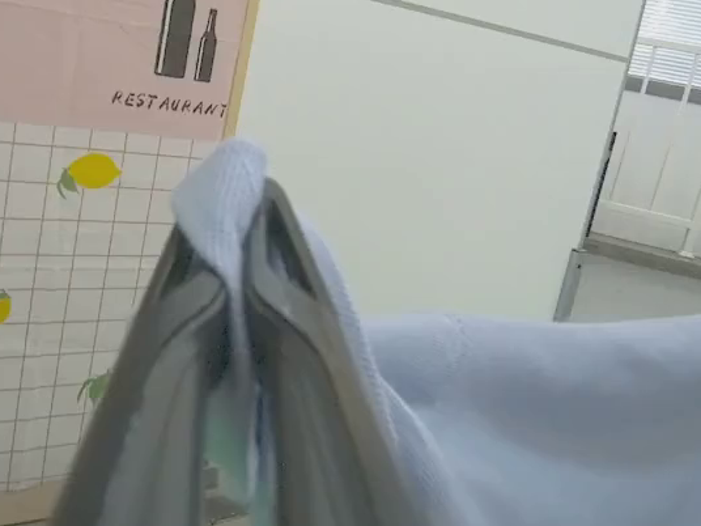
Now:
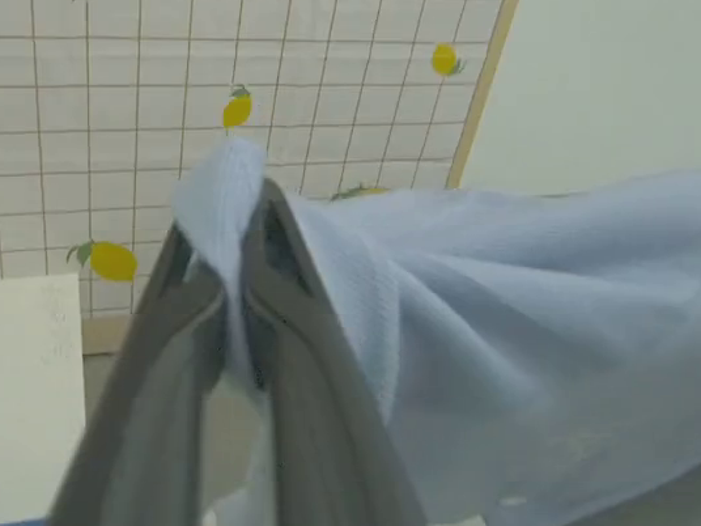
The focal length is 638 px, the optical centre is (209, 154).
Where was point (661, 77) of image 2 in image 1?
[364, 280]
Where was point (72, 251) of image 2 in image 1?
out of view
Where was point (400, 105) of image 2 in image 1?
[136, 305]
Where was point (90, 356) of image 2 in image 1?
out of view
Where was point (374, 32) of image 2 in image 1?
[109, 249]
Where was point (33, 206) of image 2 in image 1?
out of view
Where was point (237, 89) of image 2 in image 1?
out of view
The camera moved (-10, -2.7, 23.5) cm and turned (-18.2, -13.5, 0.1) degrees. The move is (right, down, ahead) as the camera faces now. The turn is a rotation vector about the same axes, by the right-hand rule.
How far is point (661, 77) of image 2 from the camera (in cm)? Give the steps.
Same point in image 1: (364, 280)
Lens distortion: too large to triangulate
Depth ~ 104.4 cm
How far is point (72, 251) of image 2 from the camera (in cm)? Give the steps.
Same point in image 1: out of view, so can't triangulate
Depth ~ 72.9 cm
